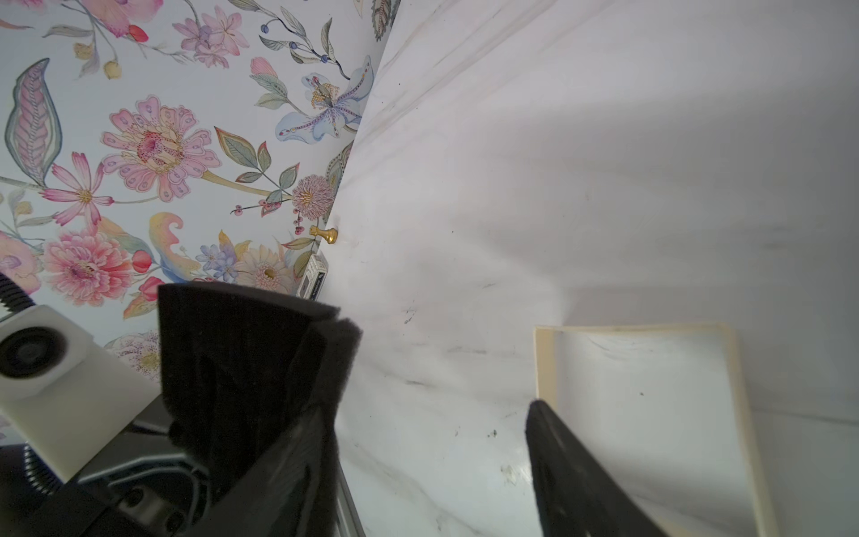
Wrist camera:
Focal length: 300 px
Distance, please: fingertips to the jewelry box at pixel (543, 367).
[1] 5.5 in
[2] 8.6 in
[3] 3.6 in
[1] 5.5 in
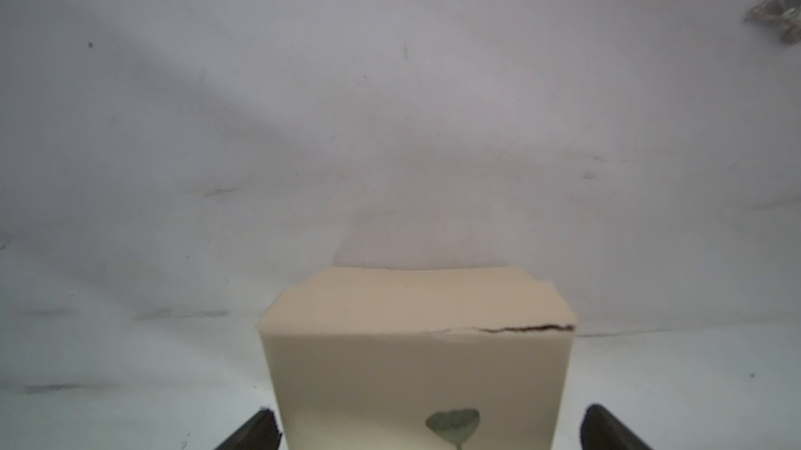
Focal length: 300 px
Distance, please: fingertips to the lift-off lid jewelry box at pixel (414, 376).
0.9 in
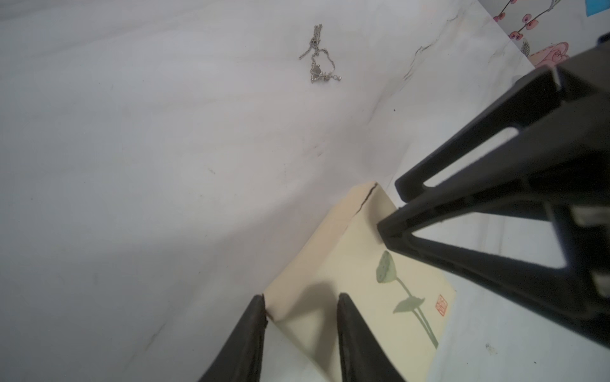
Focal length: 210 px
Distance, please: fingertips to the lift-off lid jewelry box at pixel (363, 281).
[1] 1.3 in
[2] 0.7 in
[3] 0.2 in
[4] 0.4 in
[1] 1.3 in
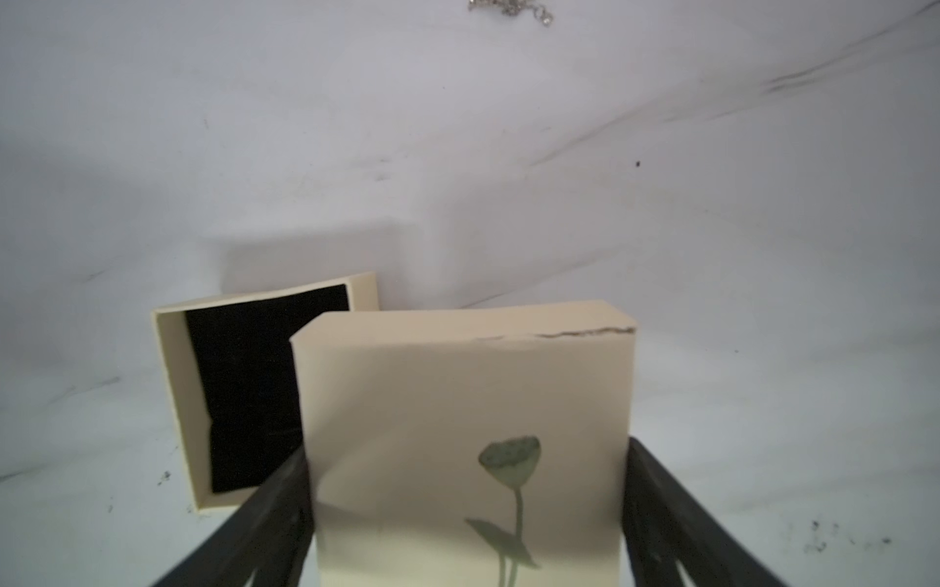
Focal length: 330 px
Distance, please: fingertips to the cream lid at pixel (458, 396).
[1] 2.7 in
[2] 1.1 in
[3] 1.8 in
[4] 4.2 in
[2] 1.1 in
